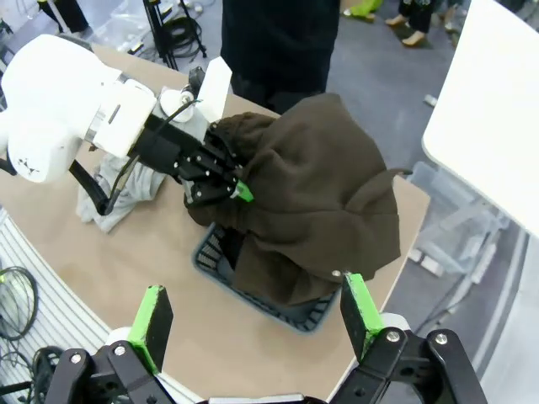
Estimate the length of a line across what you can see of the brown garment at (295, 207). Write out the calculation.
Real span ≈ 25.0 cm
Edges: (274, 120), (318, 297)
Span in the image = √((318 - 274)² + (297 - 120)²) = 182 px
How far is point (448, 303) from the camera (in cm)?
135.5
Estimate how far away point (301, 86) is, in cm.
79.1
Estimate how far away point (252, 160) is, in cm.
37.4
